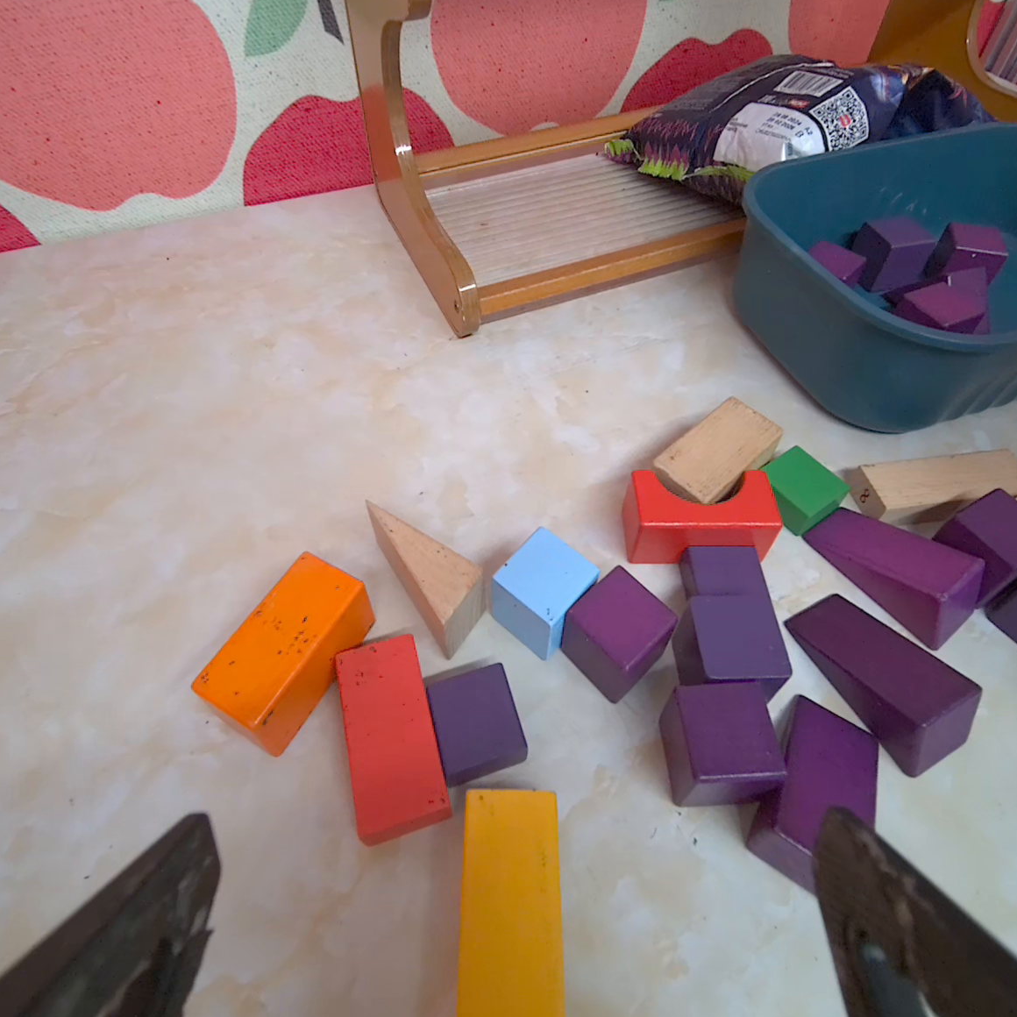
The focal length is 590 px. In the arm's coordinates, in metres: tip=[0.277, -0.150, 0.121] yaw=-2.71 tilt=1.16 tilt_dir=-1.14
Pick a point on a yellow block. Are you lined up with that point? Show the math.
Yellow block: at (511, 945)
Where the gripper would land, going straight down: (508, 915)
Gap right in the picture ≈ 0.001 m
Gap up in the picture ≈ -0.006 m
Picture right, in the arm's axes = (cos(yaw), sin(yaw)) = (cos(-2.71), sin(-2.71)) = (-0.908, -0.418)
Picture up, in the arm's axes = (-sin(yaw), cos(yaw)) = (0.418, -0.908)
Move = gap right · picture right + gap up · picture up = 0.001 · (-0.908, -0.418) + (-0.006) · (0.418, -0.908) = (-0.003, 0.005) m
Target = tip + move = (0.277, -0.150) + (-0.003, 0.005) = (0.274, -0.145) m
Length of the move = √((-0.003)² + 0.005²) = 0.006 m
Lined up (within 0.02 m)? 0.006 < 0.02, so yes
